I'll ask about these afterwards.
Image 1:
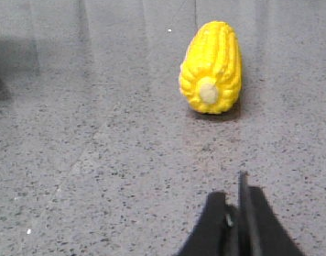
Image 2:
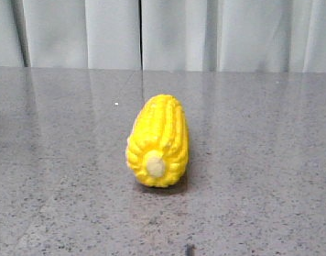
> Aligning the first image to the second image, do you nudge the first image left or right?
left
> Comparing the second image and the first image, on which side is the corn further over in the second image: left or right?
left
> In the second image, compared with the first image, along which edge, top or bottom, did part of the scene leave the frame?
bottom
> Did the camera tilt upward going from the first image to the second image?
yes
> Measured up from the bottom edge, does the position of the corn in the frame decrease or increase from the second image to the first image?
increase
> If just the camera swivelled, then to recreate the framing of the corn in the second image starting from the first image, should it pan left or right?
right
